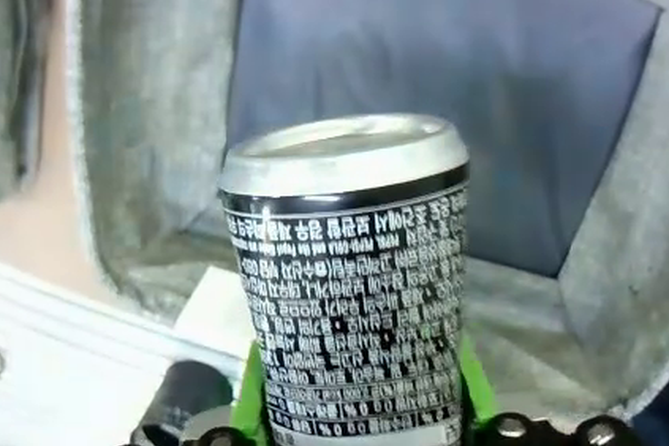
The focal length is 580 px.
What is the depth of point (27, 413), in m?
0.69
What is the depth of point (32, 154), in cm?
32.9
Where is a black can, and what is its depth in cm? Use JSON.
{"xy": [347, 304], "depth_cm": 10.0}
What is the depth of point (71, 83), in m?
0.21
